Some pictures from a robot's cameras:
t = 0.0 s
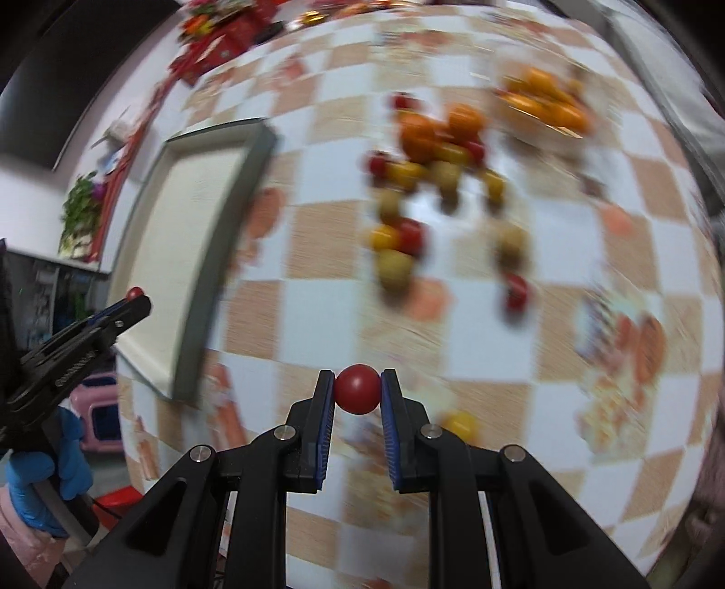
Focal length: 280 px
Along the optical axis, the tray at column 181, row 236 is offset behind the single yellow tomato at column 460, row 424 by 12.6 centimetres.
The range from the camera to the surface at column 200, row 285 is 22.0 centimetres.
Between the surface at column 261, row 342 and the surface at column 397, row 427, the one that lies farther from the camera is the surface at column 261, row 342.
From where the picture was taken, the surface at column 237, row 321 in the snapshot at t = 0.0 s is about 23.2 centimetres away.
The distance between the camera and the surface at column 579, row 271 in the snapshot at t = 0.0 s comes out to 14.8 centimetres.
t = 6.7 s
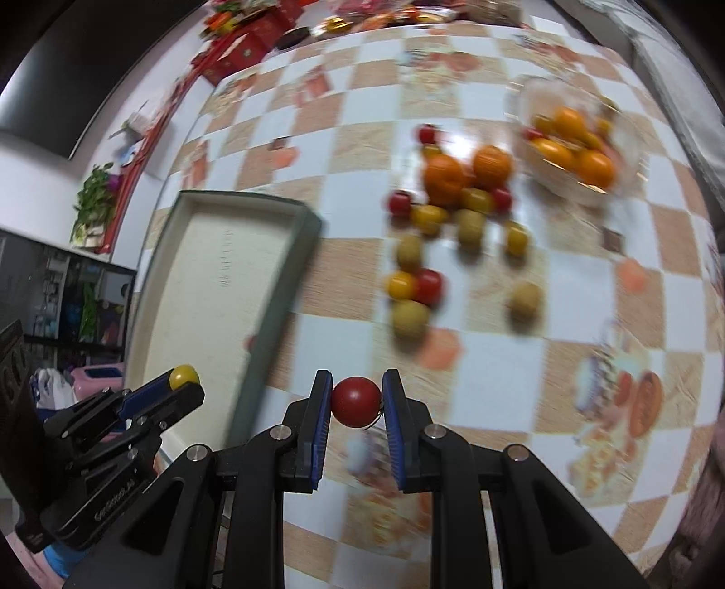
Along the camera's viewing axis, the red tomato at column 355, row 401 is 10.3 centimetres out.
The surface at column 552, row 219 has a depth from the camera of 16.8 centimetres.
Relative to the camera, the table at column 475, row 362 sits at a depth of 17.6 centimetres.
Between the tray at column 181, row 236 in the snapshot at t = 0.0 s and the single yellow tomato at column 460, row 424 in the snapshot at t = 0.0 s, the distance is 33.5 centimetres.
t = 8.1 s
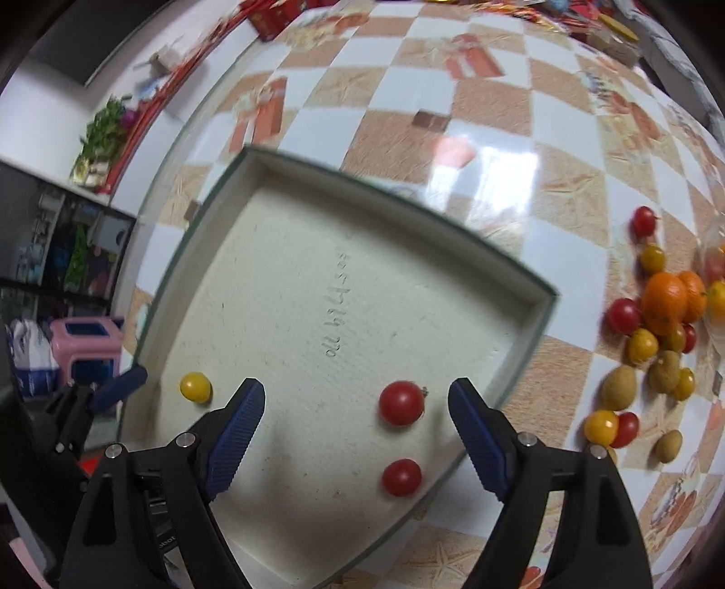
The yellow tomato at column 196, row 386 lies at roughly 16.3 centimetres from the camera.
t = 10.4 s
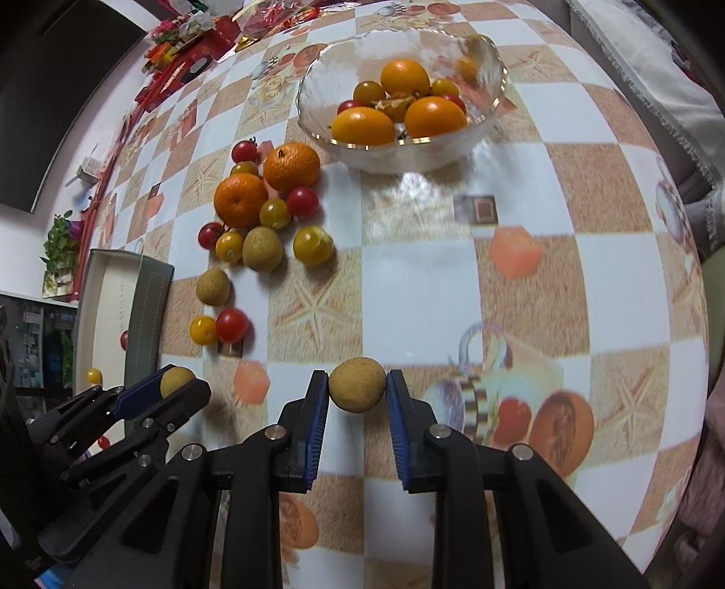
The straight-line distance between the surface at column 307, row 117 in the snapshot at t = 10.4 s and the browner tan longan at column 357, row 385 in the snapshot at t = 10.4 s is 15.1 centimetres.
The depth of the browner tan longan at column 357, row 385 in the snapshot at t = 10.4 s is 11.1 centimetres.
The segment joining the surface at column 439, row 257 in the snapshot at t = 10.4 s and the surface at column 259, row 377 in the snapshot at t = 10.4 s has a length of 13.1 centimetres.
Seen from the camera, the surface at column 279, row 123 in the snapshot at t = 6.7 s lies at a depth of 28.4 centimetres.
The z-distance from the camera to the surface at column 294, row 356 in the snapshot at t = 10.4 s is 16.2 centimetres.
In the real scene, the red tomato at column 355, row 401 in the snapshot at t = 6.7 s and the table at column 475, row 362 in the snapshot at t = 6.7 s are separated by 11.0 centimetres, point to point.
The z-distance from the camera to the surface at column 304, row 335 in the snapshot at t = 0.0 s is 20.9 centimetres.
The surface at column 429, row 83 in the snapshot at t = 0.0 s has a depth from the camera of 20.2 centimetres.
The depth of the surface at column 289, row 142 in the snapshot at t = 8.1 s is 19.2 centimetres.
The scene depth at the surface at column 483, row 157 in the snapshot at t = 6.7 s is 16.5 centimetres.
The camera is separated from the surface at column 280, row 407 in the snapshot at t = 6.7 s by 22.0 centimetres.
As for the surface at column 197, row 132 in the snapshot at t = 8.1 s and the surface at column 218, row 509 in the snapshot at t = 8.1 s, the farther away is the surface at column 197, row 132 in the snapshot at t = 8.1 s.
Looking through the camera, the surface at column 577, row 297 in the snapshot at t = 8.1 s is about 12.5 centimetres away.
